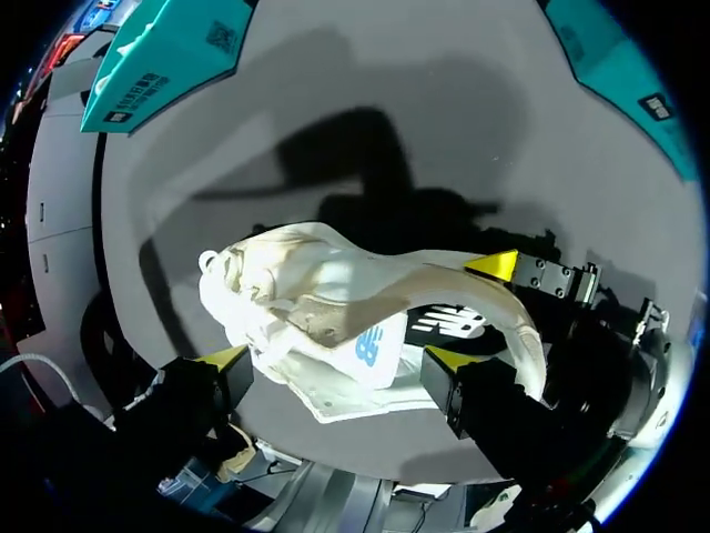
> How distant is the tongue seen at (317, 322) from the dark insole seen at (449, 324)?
Roughly 9.7 cm.
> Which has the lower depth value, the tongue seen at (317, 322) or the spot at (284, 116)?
The tongue seen at (317, 322), it seems.
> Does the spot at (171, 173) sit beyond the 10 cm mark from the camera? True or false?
true
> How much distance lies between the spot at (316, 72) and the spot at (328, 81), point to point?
About 2.0 cm, straight-line.
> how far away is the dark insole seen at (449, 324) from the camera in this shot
About 15.3 cm from the camera.
